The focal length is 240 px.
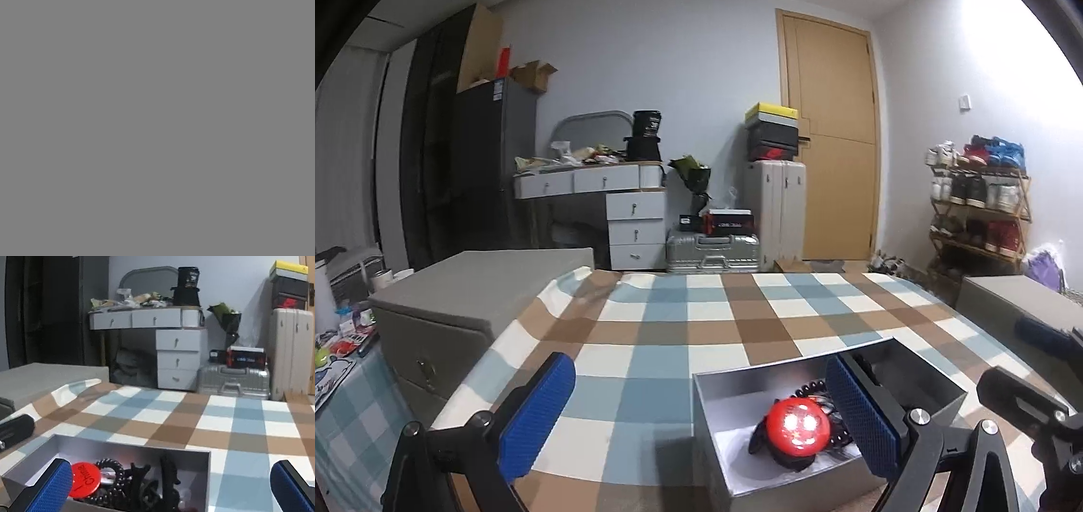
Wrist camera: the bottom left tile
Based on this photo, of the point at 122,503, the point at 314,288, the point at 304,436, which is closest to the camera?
the point at 122,503

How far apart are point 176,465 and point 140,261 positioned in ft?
7.652

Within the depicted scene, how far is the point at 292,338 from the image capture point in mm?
1405

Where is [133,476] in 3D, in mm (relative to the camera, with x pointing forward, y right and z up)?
(212, -24, -87)

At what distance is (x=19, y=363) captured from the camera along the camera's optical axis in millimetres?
2498

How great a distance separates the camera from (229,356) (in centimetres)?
142.7

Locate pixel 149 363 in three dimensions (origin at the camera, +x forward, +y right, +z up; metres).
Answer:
(2.104, -0.067, 0.186)

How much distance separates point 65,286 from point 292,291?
1.900m

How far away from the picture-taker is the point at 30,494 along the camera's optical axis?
7.6cm

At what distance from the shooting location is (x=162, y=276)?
2046mm

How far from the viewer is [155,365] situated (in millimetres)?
2096

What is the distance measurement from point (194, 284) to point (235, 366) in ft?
2.379

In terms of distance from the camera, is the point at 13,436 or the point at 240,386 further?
the point at 240,386

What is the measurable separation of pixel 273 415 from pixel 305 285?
1470mm

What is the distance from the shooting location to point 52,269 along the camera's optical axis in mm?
1943

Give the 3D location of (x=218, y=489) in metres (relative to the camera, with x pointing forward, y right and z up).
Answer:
(0.252, 0.071, -0.124)

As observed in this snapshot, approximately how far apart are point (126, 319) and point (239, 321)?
3.040 feet

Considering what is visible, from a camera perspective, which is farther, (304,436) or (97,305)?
(97,305)

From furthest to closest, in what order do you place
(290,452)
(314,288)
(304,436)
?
(314,288) > (304,436) > (290,452)

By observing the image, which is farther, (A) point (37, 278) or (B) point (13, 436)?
(A) point (37, 278)

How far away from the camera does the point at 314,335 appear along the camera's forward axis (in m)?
1.763

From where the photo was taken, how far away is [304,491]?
0.238ft

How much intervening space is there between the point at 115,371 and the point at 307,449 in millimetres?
1910
